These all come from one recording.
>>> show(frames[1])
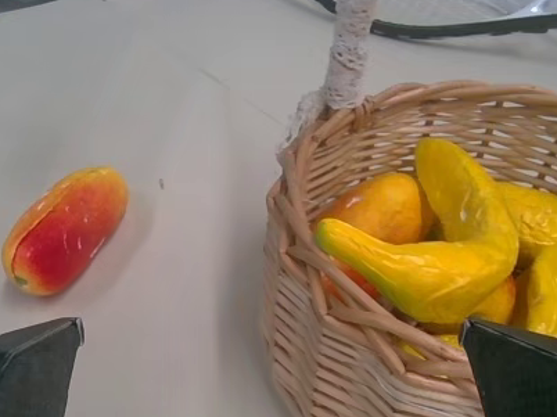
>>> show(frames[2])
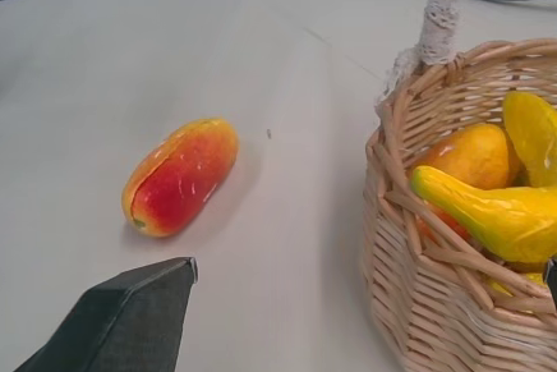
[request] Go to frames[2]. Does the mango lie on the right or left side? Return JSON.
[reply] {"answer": "left"}
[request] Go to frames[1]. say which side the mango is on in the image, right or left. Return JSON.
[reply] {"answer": "left"}
